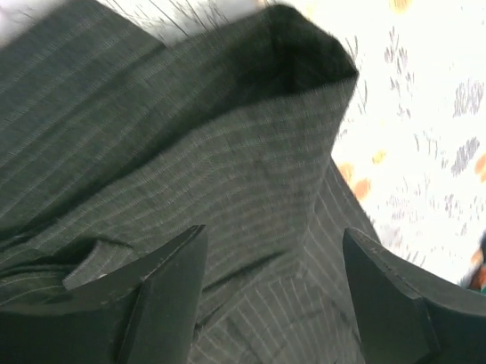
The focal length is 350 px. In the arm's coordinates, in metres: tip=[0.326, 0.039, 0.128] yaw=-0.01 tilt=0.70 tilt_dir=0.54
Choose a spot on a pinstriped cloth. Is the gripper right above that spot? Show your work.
Pinstriped cloth: at (137, 141)
Spot straight below the gripper: (191, 161)
Gap right in the image ≈ -0.026 m
Gap up in the image ≈ 0.017 m
Image right, in the arm's axes = (cos(yaw), sin(yaw)) = (cos(-0.01), sin(-0.01)) = (1.000, -0.010)
Image up, in the arm's axes = (-sin(yaw), cos(yaw)) = (0.010, 1.000)
Move = gap right · image right + gap up · image up = -0.026 · (1.000, -0.010) + 0.017 · (0.010, 1.000) = (-0.026, 0.017) m
New position = tip + move = (0.326, 0.039) + (-0.026, 0.017) = (0.300, 0.056) m
Length of the move = √((-0.026)² + 0.017²) = 0.031 m
Lined up (within 0.02 m)? 0.031 ≥ 0.02, so no
